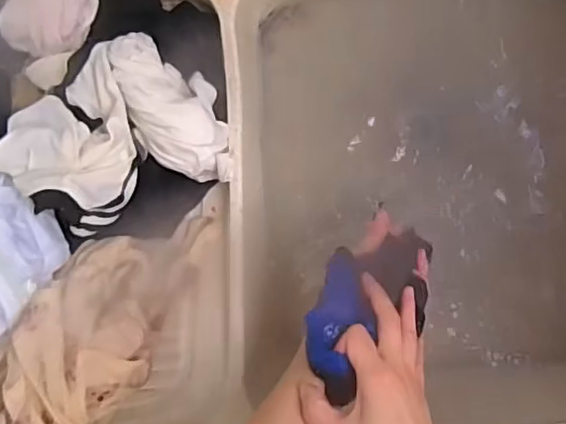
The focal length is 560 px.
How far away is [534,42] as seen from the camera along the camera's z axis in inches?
26.10

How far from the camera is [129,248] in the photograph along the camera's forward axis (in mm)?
630

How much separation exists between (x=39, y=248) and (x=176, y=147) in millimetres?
155

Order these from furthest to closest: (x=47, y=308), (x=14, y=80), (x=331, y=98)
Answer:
(x=331, y=98), (x=14, y=80), (x=47, y=308)

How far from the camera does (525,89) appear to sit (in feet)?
2.254

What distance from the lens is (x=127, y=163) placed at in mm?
586

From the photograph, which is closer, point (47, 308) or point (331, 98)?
point (47, 308)

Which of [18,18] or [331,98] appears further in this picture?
[331,98]

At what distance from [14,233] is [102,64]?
18.0cm

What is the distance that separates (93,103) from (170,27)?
0.454ft

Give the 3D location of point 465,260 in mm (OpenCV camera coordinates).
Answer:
(219, 56, 652)

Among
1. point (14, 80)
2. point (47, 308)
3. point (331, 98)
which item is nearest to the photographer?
point (47, 308)

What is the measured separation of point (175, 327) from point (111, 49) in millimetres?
300

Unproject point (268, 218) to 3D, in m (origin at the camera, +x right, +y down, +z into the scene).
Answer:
(-0.013, 0.004, 0.719)

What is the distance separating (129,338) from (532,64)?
566 millimetres

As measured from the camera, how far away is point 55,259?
0.611 m

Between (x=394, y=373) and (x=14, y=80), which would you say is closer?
(x=394, y=373)

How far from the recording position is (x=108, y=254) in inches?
24.33

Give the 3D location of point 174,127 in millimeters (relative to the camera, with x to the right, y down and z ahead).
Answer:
(-106, -90, 591)

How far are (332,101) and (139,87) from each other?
0.266 meters

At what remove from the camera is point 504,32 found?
0.681 metres

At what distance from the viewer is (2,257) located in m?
0.566

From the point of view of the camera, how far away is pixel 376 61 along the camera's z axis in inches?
29.13
